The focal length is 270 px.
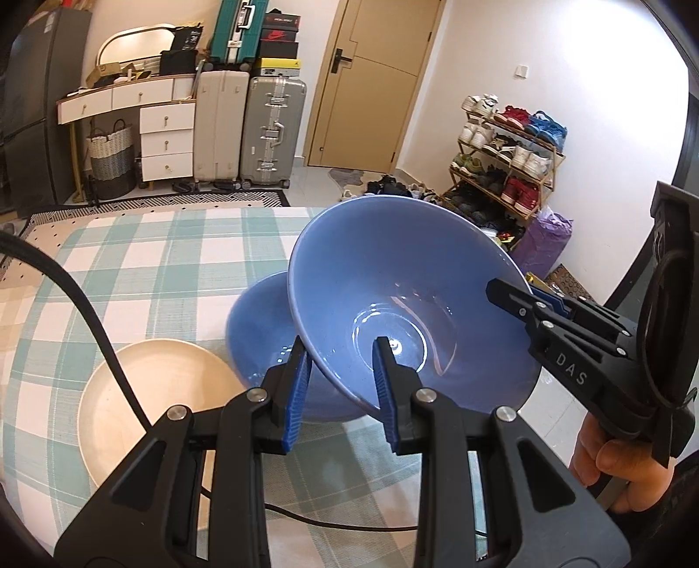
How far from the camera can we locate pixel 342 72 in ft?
6.259

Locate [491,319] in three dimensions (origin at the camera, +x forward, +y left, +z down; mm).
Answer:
(176, -111, 34)

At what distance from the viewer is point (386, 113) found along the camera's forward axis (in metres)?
2.333

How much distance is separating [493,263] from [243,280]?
399 millimetres

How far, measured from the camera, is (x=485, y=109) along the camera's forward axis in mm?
1494

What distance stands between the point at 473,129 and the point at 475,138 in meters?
0.081

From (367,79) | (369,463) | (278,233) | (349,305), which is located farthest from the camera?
(367,79)

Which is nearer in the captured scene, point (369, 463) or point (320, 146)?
point (369, 463)

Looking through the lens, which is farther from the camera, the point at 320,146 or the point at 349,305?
the point at 320,146

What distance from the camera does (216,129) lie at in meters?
1.418

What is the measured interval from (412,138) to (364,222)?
9.563 feet

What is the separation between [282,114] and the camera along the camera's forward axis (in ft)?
4.900

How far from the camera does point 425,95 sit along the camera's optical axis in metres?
2.302

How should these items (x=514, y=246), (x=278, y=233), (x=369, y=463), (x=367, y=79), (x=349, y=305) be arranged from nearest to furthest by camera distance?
1. (x=349, y=305)
2. (x=369, y=463)
3. (x=278, y=233)
4. (x=514, y=246)
5. (x=367, y=79)

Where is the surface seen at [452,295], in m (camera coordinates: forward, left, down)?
(0.202, -0.088, 0.017)

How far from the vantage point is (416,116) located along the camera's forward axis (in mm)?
2444

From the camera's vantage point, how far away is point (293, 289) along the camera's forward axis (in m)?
0.126

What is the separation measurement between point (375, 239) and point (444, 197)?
1948 mm

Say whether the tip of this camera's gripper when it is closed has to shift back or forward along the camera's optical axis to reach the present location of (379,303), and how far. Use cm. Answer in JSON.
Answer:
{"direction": "forward", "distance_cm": 7.8}

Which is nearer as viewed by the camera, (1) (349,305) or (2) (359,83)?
(1) (349,305)

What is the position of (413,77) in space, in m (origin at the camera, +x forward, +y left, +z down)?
(2.114, -0.718, -1.999)

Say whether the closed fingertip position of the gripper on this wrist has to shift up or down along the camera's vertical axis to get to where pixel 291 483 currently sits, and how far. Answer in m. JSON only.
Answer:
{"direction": "down", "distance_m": 0.200}

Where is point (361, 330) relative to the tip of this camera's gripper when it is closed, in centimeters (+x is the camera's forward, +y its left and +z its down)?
(6.6, -1.5, 0.7)

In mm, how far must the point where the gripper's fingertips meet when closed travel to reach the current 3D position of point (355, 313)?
68

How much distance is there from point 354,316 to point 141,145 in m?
1.922

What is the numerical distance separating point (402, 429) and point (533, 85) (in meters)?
2.370

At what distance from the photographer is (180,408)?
0.217 feet
